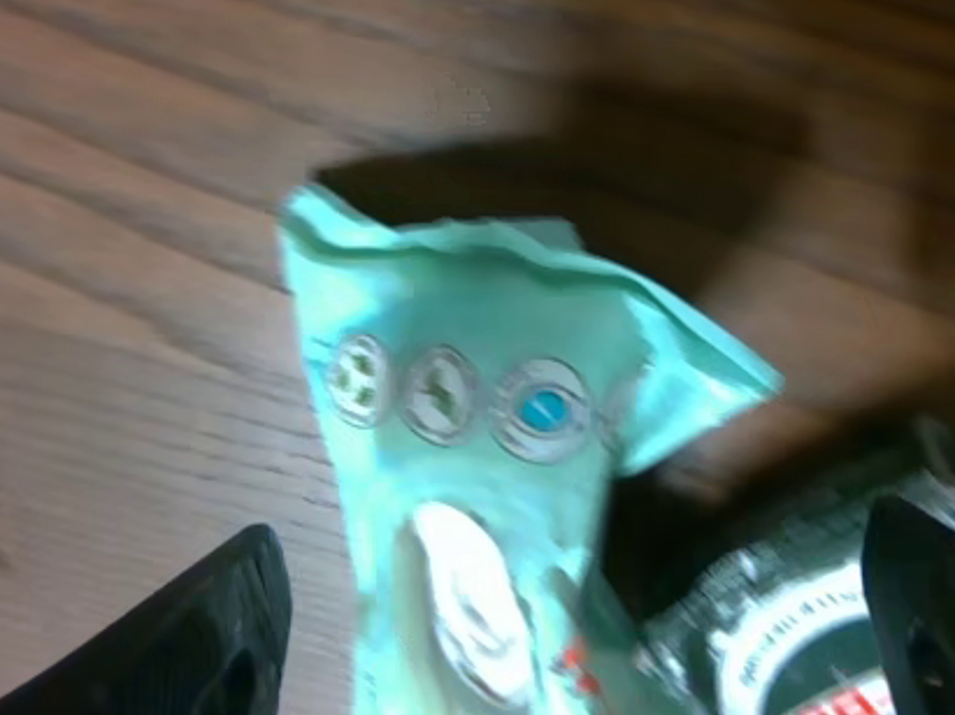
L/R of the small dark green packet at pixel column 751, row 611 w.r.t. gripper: right
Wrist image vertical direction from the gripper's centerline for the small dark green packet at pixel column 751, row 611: down
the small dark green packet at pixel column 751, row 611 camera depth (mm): 125
